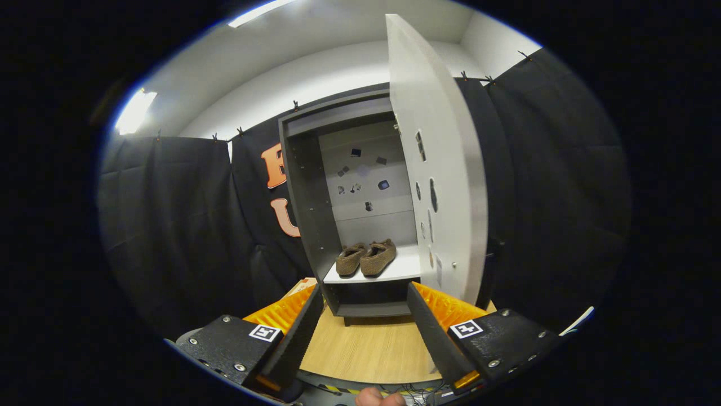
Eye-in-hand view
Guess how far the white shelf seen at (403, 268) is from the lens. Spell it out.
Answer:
five hundred sixty-eight millimetres
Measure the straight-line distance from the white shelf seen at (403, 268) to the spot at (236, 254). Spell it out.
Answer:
one thousand seventy millimetres
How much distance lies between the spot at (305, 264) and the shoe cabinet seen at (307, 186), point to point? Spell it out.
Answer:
seven hundred twenty-two millimetres
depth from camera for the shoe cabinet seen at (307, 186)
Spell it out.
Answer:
six hundred one millimetres
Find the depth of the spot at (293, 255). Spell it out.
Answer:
one thousand one hundred millimetres
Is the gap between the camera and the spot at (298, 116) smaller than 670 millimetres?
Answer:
yes
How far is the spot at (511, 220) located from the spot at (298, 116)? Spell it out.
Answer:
one thousand one hundred sixty millimetres
